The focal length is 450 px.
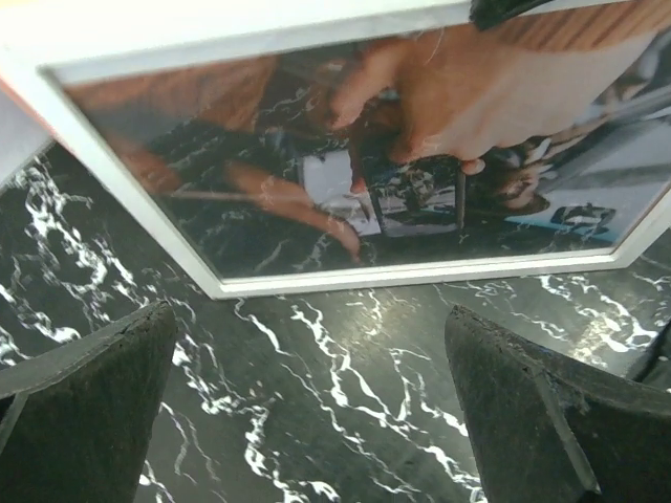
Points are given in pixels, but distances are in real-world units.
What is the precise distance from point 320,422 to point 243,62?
350mm

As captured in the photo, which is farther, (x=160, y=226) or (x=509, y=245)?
(x=509, y=245)

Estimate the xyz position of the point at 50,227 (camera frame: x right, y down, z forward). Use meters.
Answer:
(-0.367, -0.030, 0.564)

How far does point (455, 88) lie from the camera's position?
26.3 centimetres

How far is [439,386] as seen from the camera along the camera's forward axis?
45.4cm

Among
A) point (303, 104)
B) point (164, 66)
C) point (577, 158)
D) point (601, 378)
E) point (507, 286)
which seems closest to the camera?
point (601, 378)

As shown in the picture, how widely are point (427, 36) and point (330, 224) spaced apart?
0.19 m

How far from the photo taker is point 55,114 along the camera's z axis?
0.863ft

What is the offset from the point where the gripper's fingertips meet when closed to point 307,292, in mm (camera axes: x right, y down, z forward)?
(-22, 26, 350)

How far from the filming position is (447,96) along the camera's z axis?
26.9 centimetres

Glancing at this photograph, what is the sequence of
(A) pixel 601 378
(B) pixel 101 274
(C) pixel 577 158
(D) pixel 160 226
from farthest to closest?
1. (B) pixel 101 274
2. (D) pixel 160 226
3. (C) pixel 577 158
4. (A) pixel 601 378

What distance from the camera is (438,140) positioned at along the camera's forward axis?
30.2cm

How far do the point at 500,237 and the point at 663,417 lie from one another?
0.38m

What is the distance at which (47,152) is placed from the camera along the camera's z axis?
602 millimetres

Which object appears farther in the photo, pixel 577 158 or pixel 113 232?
pixel 113 232

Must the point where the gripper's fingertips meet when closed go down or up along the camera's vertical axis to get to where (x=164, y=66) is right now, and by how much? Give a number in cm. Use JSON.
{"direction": "up", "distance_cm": 11.9}

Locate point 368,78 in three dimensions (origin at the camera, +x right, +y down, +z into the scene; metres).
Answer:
(0.018, -0.096, 0.254)

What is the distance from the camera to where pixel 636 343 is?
446 mm

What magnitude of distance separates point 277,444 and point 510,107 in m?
0.37

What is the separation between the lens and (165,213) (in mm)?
369

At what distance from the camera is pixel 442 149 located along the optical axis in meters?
0.31

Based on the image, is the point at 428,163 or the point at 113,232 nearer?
the point at 428,163

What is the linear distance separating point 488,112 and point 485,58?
4.2cm

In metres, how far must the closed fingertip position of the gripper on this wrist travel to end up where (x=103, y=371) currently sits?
0.07

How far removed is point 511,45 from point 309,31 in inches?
4.12

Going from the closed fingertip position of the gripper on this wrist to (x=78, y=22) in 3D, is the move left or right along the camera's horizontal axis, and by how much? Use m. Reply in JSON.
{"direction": "left", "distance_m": 0.118}

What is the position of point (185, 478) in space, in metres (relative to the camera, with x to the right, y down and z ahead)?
(-0.155, 0.233, 0.454)
